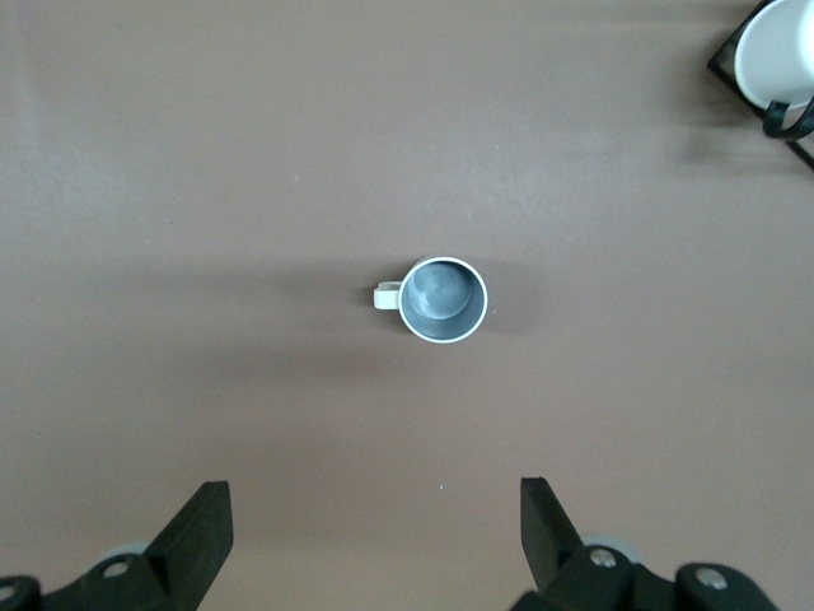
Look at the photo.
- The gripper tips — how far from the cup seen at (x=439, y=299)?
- 39.8 centimeters
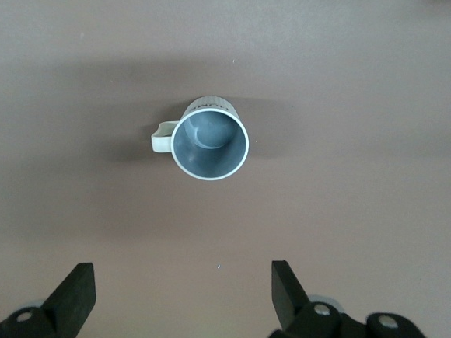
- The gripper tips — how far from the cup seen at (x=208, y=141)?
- 26.8 centimeters
